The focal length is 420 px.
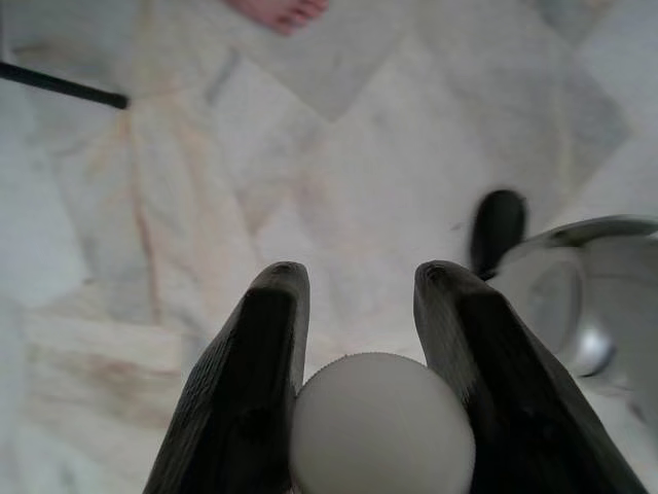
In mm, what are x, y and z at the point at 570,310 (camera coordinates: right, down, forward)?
(141, 38, 241)

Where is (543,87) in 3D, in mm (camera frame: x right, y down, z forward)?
(295, -217, 568)

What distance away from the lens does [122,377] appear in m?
0.808

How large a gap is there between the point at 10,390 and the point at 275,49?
0.882m

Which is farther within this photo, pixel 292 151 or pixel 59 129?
pixel 59 129

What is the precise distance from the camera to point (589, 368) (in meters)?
0.234

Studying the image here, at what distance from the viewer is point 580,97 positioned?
0.559 meters

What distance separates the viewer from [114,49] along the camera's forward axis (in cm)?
79.8

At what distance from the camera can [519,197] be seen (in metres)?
0.583

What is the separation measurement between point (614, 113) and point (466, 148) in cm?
19.5

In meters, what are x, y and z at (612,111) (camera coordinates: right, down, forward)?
(0.380, -0.180, 0.552)

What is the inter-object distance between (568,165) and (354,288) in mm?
353

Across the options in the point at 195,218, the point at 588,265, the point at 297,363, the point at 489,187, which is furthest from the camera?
the point at 195,218

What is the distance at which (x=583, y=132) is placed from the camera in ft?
1.844

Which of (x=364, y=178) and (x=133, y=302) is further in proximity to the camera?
(x=133, y=302)

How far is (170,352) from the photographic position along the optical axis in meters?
0.767

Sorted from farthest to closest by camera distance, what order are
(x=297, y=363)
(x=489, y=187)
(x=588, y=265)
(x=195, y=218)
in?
1. (x=195, y=218)
2. (x=489, y=187)
3. (x=588, y=265)
4. (x=297, y=363)

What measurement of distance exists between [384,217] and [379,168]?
75mm

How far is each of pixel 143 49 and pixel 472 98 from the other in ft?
1.979

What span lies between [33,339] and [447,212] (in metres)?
0.859

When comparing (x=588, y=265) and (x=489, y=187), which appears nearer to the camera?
(x=588, y=265)

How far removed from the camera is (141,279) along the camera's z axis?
0.770 meters

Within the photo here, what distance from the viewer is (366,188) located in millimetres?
633
